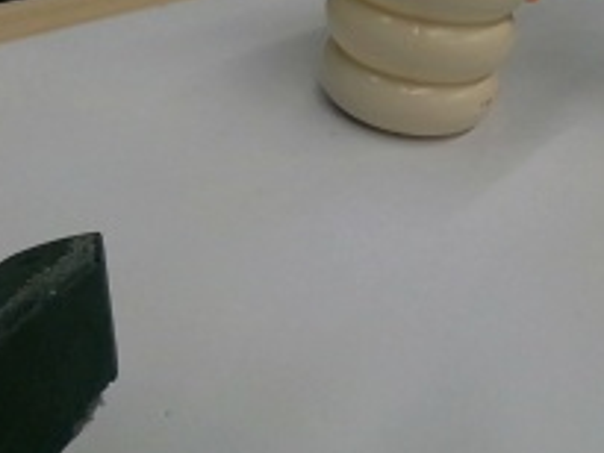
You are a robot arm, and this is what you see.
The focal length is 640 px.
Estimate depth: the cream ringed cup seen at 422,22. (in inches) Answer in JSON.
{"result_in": 11.8}
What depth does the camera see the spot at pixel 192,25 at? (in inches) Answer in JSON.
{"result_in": 16.7}
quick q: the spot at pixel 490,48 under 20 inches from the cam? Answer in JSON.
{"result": true}
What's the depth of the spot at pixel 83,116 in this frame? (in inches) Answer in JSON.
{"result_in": 13.0}
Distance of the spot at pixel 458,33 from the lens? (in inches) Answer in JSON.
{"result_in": 11.9}
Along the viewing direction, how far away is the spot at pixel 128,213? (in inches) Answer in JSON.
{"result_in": 10.9}
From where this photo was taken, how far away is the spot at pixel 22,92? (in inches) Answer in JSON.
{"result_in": 13.3}
